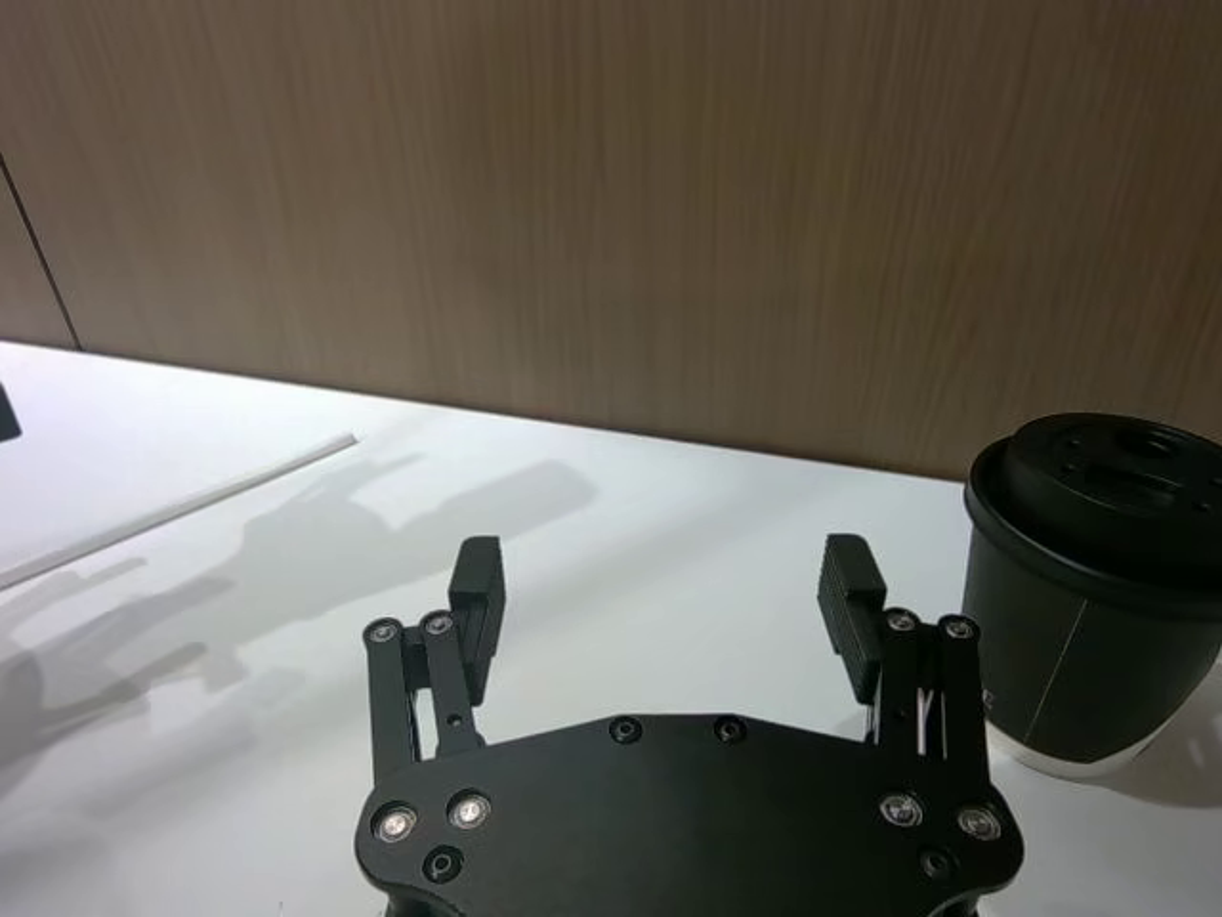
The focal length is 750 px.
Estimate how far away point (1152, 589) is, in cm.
19.6
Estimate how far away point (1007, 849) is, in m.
0.10
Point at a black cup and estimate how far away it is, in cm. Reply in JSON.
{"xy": [1093, 593], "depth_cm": 20.3}
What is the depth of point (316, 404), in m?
0.51
